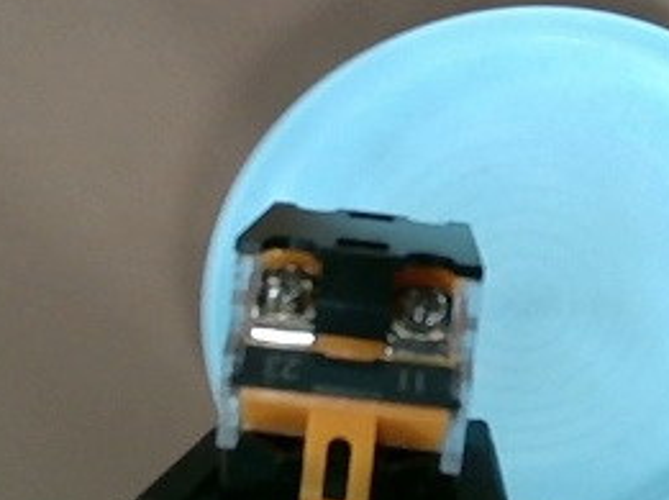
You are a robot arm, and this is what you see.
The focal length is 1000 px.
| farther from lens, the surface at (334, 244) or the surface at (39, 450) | The surface at (39, 450) |
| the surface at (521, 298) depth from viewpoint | 29.8 cm |
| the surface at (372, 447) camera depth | 12.9 cm |
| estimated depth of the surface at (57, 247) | 30.7 cm |
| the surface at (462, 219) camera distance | 28.9 cm |
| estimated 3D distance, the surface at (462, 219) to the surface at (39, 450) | 15.5 cm |
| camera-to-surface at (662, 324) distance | 29.8 cm |
